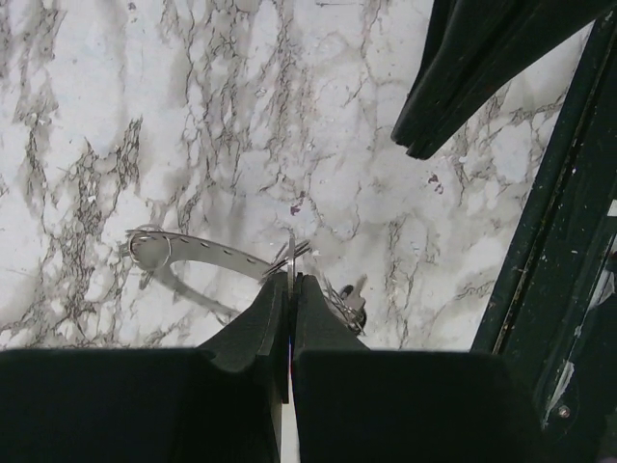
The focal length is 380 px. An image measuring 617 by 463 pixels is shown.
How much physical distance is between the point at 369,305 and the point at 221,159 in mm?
200

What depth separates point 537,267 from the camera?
1.211ft

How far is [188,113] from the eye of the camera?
357 millimetres

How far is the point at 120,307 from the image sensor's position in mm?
368

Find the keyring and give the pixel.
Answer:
(207,253)

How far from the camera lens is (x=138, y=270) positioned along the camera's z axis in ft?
1.201

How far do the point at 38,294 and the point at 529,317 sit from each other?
19.14 inches

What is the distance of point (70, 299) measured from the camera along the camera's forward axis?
0.368m

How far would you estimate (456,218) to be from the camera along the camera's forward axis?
0.363 m

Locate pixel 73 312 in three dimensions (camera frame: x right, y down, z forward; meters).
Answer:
(-0.235, 0.075, 0.369)

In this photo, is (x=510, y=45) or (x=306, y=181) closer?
(x=510, y=45)

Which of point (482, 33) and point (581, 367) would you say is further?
point (581, 367)

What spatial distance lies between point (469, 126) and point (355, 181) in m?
0.120

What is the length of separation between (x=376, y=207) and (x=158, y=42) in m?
0.259

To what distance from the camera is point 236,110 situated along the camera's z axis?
357 millimetres

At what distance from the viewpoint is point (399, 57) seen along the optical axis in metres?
0.354

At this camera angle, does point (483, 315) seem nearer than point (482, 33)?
No

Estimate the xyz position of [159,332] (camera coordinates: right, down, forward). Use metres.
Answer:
(-0.150, 0.094, 0.370)
